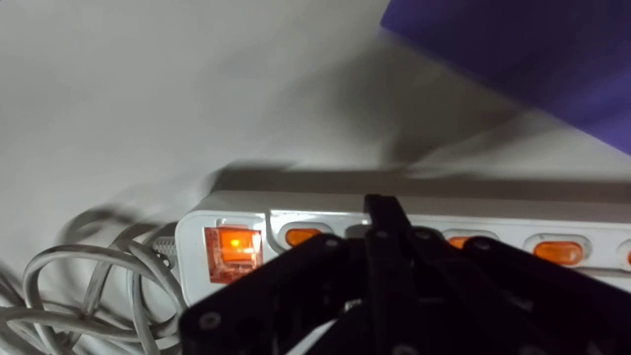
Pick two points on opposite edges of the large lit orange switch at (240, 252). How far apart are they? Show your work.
True size ≈ 3.3 cm
Edges: (207, 256), (262, 250)
Apparent size = √((262 - 207)² + (256 - 250)²) = 55 px
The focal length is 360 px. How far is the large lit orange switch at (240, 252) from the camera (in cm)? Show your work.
Distance = focal length × true size / apparent size = 360 × 3.3 / 55 = 21.6 cm
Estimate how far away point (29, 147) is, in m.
0.248
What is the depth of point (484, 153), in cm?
21.0
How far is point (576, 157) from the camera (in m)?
0.203
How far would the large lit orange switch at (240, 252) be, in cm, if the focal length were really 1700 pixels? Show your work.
Distance = focal length × true size / apparent size = 1700 × 3.3 / 55 = 102.0 cm
